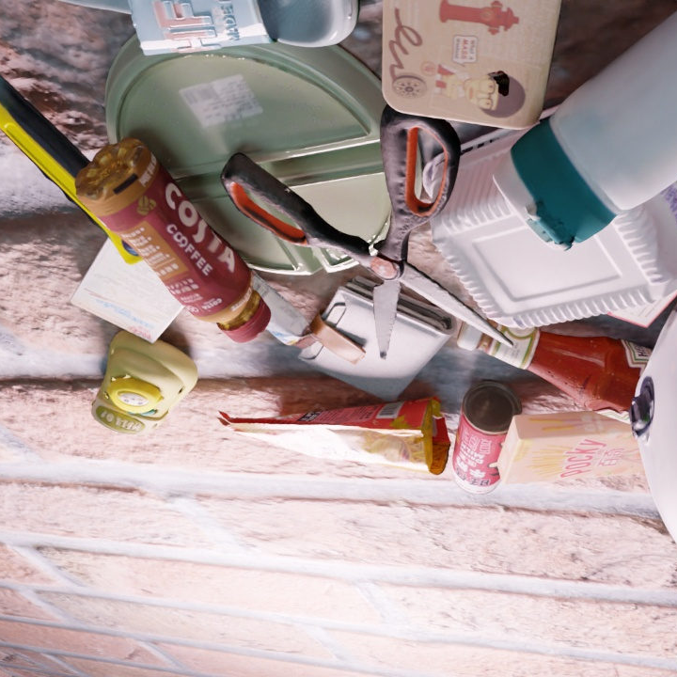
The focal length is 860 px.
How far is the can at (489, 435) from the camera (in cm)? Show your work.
Edges: (499, 382), (465, 490)
Real span ≈ 10.6 cm
Span in pixels = sqrt((499 - 465)^2 + (490 - 382)^2) = 113 px
Distance from the camera = focal length * real span / span in pixels = 860 * 10.6 / 113 = 80.7 cm
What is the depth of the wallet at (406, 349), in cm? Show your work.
Edges: (323, 311), (428, 363)
Real span ≈ 10.1 cm
Span in pixels = sqrt((428 - 323)^2 + (363 - 311)^2) = 117 px
Distance from the camera = focal length * real span / span in pixels = 860 * 10.1 / 117 = 74.2 cm
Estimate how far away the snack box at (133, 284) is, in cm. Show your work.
Edges: (88, 269), (173, 321)
Real span ≈ 8.6 cm
Span in pixels = sqrt((173 - 88)^2 + (321 - 269)^2) = 100 px
Distance from the camera = focal length * real span / span in pixels = 860 * 8.6 / 100 = 74.0 cm
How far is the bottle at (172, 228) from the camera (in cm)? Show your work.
Edges: (96, 155), (265, 329)
Real span ≈ 17.7 cm
Span in pixels = sqrt((265 - 96)^2 + (329 - 155)^2) = 243 px
Distance from the camera = focal length * real span / span in pixels = 860 * 17.7 / 243 = 62.6 cm
